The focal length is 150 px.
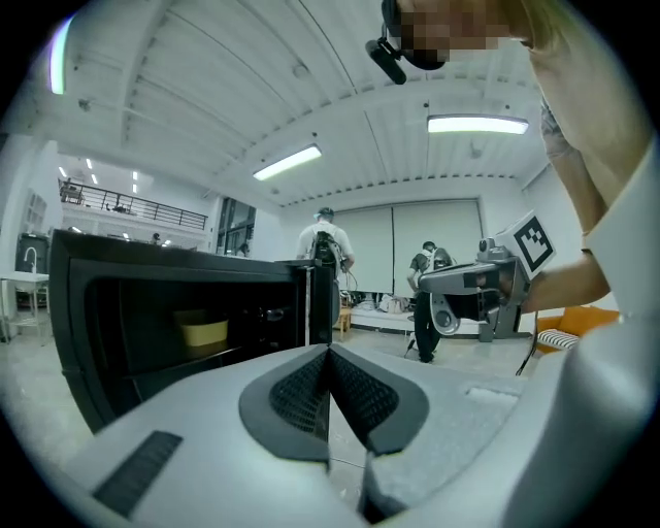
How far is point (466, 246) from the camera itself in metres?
2.806

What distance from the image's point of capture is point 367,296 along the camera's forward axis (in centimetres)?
354.6

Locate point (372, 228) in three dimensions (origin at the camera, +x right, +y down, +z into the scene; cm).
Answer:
(97.6, -85.0, 352.3)

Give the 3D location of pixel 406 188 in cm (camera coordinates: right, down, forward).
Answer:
(164.6, -166.6, 299.5)

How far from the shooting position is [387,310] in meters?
3.191

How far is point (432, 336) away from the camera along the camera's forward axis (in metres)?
1.839

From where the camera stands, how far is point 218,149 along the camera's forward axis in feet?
5.216

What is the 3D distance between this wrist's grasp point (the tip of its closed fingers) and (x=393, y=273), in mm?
3518

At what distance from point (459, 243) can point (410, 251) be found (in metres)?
1.140

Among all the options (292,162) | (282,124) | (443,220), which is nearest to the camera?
(282,124)

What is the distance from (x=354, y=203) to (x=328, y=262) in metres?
2.418

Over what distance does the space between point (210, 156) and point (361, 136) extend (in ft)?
7.123

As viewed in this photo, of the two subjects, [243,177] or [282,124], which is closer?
[282,124]

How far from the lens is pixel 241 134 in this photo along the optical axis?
4.855ft

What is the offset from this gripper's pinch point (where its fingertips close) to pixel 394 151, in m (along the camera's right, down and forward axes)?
(0.953, -1.780, 1.851)

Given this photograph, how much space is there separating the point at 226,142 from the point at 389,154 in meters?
2.354

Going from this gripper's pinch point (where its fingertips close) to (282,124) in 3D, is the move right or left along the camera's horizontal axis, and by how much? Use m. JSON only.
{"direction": "left", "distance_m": 0.596}

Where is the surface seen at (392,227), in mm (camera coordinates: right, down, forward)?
(1405, -856, 3381)

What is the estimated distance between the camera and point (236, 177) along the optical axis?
2.268 m

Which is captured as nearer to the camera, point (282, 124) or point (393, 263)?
point (282, 124)

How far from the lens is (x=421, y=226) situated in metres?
3.167

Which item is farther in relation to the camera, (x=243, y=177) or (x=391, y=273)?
(x=391, y=273)

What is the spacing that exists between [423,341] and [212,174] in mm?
4185

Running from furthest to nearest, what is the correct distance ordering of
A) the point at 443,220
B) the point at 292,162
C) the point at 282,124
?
the point at 443,220
the point at 292,162
the point at 282,124

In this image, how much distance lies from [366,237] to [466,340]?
10.316 feet

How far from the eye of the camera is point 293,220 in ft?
13.473
